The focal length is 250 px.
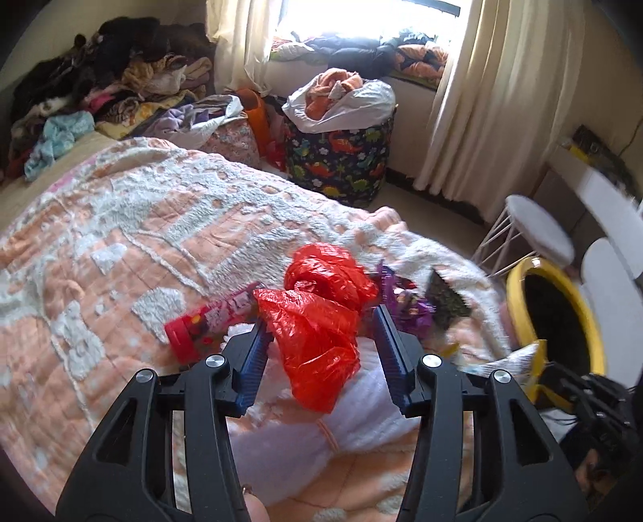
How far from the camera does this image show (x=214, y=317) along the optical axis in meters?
0.168

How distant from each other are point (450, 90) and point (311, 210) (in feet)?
3.431

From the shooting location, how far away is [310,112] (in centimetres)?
91.1

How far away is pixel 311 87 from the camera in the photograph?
0.919 meters

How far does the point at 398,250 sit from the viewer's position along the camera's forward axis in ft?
0.965

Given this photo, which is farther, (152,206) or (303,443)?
(152,206)

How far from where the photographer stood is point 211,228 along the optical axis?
26.1 centimetres

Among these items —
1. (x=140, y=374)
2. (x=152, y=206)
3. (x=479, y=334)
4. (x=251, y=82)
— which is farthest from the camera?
(x=251, y=82)

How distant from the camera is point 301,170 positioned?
1153 millimetres

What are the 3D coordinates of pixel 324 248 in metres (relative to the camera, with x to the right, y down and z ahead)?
(0.003, -0.006, 0.197)

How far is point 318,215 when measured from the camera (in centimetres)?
30.8

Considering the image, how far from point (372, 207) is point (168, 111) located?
1.193 m

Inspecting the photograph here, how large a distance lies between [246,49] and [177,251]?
4.852 ft

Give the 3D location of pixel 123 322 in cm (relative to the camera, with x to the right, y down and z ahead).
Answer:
(-18.0, 6.1, 16.6)

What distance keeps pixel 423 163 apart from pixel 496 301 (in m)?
1.045

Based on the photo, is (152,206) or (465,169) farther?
(465,169)

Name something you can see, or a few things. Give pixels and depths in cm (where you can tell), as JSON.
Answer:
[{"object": "dark snack bag", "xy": [445, 300], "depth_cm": 17.9}, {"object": "crumpled red plastic bag", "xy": [322, 320], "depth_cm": 12.3}, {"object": "peach blanket", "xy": [120, 225], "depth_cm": 25.8}, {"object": "red-capped tube", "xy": [209, 326], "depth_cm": 16.4}, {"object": "dinosaur-print basket", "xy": [342, 161], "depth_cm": 102.3}, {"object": "white stool", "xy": [538, 229]}]

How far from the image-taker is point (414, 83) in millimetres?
1000
